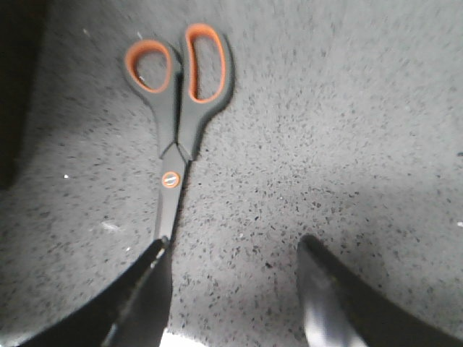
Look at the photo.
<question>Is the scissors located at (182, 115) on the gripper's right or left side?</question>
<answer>Pretty sure it's left.</answer>
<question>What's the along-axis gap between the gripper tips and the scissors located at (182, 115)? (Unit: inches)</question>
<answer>Looks like 5.2 in.</answer>
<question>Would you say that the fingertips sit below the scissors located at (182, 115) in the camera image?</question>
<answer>Yes.</answer>
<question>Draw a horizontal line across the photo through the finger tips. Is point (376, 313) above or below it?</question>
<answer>In the photo, point (376, 313) is below the finger tips.</answer>
